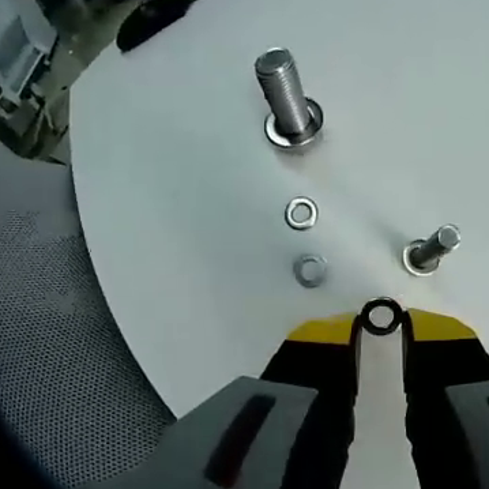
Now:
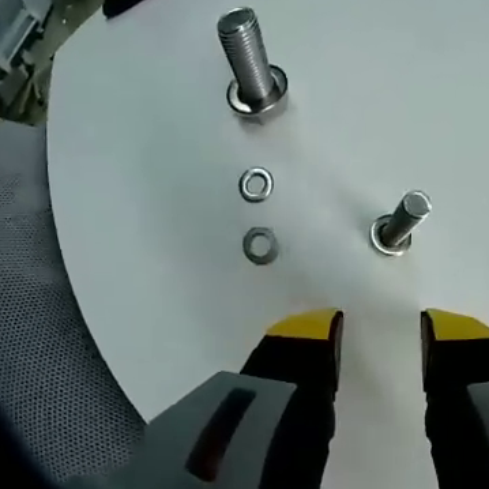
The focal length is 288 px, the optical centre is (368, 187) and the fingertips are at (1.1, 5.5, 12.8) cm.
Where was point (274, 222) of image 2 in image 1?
[319, 249]
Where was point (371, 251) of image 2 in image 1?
[404, 273]
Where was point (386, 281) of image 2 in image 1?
[420, 298]
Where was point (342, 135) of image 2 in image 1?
[375, 161]
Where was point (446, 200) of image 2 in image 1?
[469, 219]
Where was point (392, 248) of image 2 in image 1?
[423, 270]
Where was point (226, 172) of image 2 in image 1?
[269, 202]
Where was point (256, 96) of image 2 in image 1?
[294, 129]
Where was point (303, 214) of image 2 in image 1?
[344, 240]
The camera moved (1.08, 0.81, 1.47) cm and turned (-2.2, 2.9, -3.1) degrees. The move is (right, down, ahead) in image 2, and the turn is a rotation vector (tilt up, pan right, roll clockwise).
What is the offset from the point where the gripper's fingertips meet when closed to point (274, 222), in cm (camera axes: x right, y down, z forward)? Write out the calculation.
Same point in image 1: (319, 249)
Lens distortion: too large to triangulate
Depth ≈ 14.0 cm
Right of the camera ≈ -4.8 cm
Down from the camera ≈ 1.8 cm
From the fingertips = (right, down, depth) - fingertips = (-4.8, 1.8, 14.0) - (1.1, 5.5, 12.8) = (-5.9, -3.7, 1.2) cm
Would the fingertips close on that exact spot? no
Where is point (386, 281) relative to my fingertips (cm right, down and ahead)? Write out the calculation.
Same point in image 1: (420, 298)
Lens distortion: too large to triangulate
Depth ≈ 13.5 cm
Right of the camera ≈ 0.9 cm
Down from the camera ≈ 4.6 cm
From the fingertips = (right, down, depth) - fingertips = (0.9, 4.6, 13.5) - (1.1, 5.5, 12.8) = (-0.2, -0.9, 0.7) cm
Would the fingertips close on that exact spot? maybe
